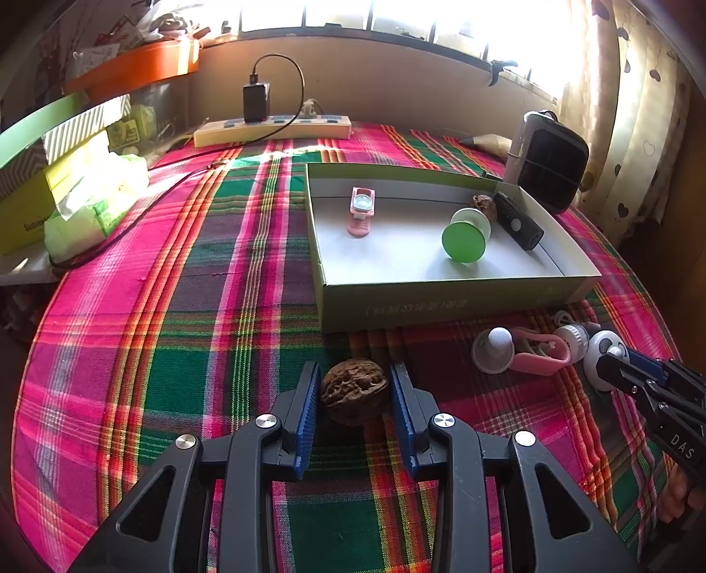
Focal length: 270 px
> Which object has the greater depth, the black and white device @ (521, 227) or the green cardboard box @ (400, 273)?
the black and white device
